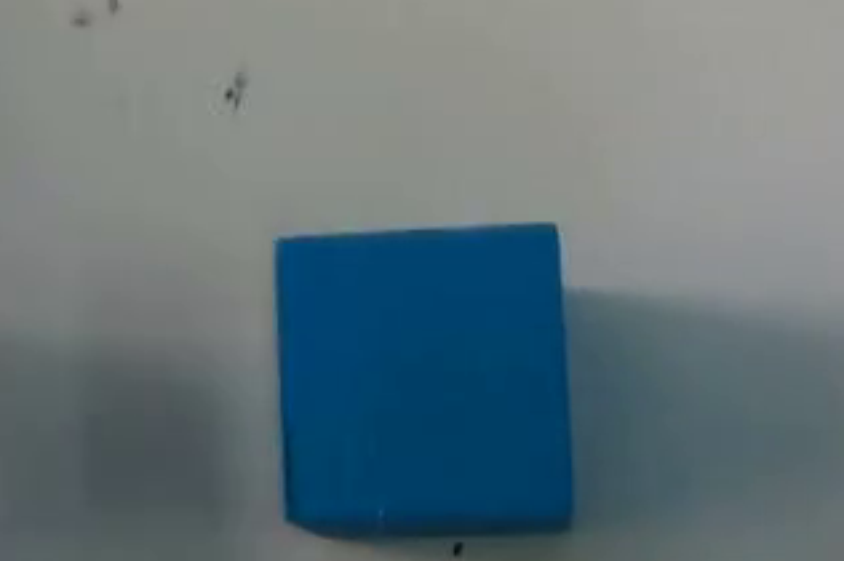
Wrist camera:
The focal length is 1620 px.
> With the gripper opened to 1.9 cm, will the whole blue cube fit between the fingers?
no
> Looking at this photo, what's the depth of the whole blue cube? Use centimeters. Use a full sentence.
The picture puts the whole blue cube at a depth of 27.6 cm.
